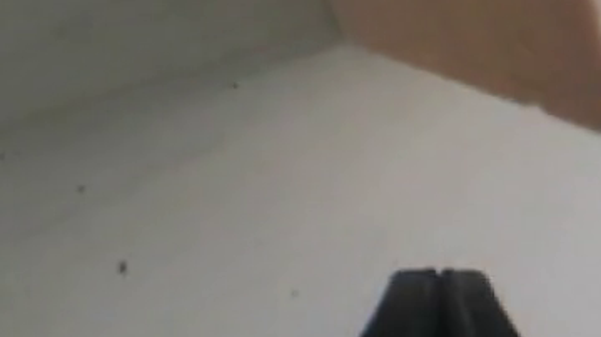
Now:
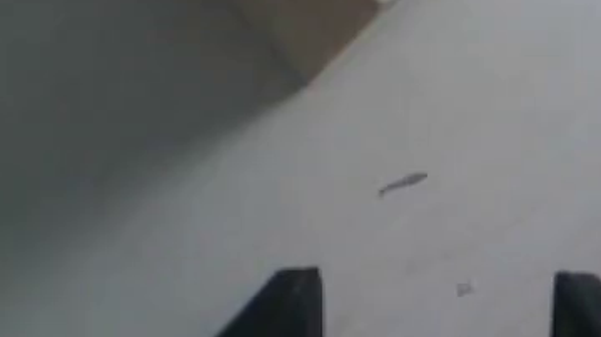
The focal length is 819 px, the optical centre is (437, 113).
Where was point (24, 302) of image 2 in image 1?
out of view
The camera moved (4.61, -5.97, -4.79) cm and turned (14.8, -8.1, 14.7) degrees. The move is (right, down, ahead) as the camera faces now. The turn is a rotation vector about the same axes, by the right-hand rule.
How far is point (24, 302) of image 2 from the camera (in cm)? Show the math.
Same point in image 1: out of view, so can't triangulate
Depth ≈ 18.1 cm
